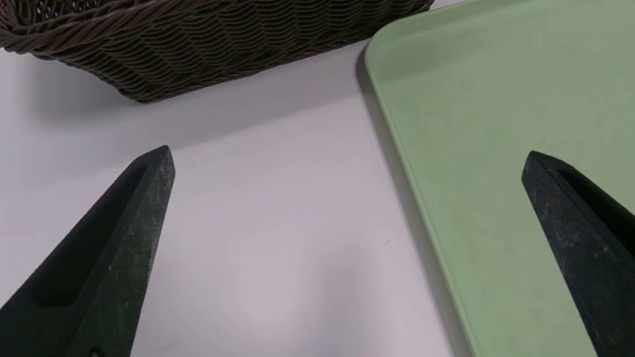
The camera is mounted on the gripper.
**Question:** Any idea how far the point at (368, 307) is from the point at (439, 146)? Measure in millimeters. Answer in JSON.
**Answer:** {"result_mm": 105}

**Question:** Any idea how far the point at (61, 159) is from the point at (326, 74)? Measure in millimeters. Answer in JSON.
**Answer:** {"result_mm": 197}

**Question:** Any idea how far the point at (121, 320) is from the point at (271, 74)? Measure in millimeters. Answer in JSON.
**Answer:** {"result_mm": 272}

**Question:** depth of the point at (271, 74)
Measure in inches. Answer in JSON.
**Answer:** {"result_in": 13.3}

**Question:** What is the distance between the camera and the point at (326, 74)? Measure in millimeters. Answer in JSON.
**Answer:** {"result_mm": 330}

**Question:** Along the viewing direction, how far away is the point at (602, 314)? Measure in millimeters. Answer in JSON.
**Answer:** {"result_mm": 91}

